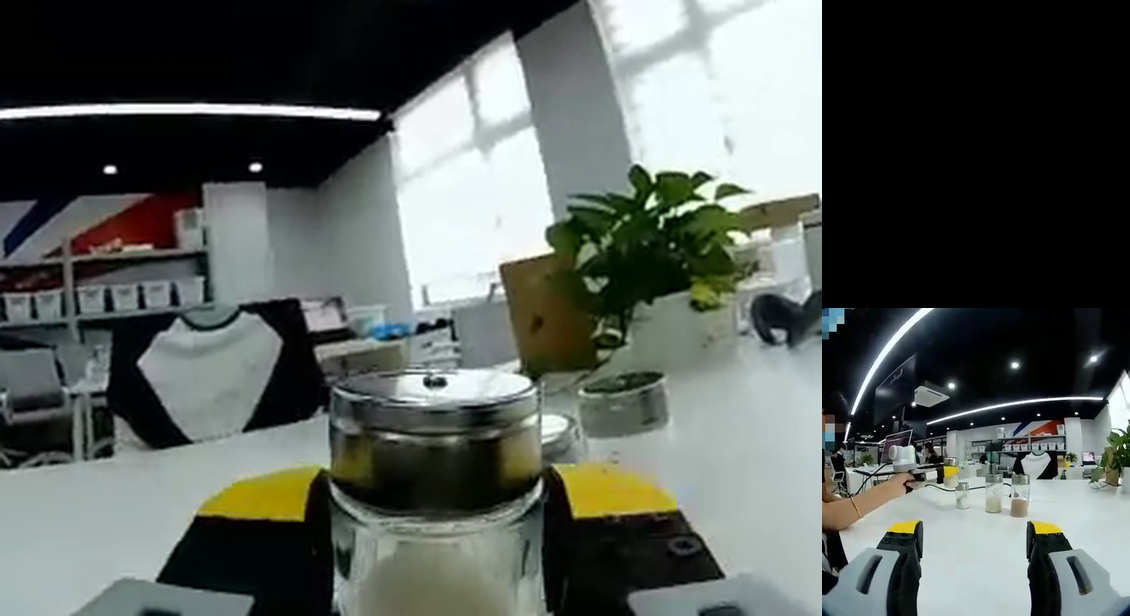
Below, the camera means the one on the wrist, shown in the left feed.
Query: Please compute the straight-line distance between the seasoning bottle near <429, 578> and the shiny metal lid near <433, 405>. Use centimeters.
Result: 3.6 centimeters
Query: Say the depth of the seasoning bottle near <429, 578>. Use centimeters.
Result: 9.1 centimeters
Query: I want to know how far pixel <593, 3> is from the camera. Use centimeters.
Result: 243.8 centimeters
